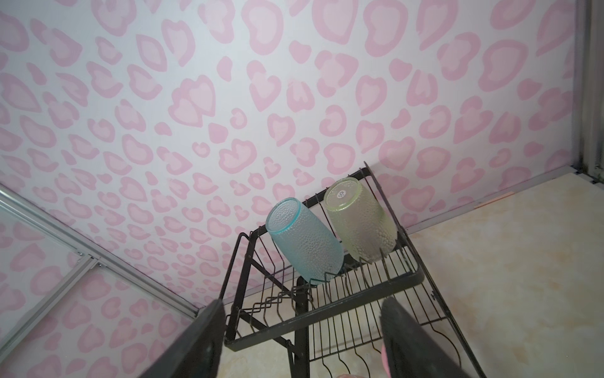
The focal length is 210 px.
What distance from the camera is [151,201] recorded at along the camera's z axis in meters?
0.57

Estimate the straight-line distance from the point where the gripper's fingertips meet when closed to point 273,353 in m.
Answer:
0.53

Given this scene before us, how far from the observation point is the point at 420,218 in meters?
0.53

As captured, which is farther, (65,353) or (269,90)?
(65,353)

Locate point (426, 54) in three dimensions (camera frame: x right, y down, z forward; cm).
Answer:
(20.9, -21.0, 35.0)

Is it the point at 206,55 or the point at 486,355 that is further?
the point at 206,55

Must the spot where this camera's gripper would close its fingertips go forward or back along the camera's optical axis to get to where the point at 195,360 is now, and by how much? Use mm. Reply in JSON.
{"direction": "back", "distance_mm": 25}

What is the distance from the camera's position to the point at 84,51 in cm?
39.3

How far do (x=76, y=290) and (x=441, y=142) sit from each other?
102.8 cm

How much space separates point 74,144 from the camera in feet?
1.62

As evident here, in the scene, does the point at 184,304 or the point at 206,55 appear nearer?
the point at 206,55

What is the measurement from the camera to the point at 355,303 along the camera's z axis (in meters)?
0.23

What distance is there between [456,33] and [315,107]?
0.24m

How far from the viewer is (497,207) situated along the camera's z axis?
436 mm

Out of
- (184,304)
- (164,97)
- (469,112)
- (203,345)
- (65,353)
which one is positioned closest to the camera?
(203,345)

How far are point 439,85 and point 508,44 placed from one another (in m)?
0.10

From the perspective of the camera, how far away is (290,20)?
0.34 metres

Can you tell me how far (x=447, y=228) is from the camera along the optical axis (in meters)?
0.47

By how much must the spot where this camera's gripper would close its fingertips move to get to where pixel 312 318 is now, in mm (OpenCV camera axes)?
(15, 86, 145)

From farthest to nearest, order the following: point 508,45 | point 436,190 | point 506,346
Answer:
point 436,190 > point 508,45 > point 506,346

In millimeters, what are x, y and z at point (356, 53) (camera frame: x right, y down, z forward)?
(95, -217, 358)

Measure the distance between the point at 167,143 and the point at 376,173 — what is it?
477 mm

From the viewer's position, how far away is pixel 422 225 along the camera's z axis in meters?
0.52

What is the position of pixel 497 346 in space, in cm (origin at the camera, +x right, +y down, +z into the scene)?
(29.1, 21.5, 31.1)

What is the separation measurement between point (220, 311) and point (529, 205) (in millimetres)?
573

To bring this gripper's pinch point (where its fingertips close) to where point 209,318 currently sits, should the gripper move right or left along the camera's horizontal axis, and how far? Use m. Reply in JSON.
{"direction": "left", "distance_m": 0.033}

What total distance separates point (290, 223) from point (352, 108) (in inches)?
10.13
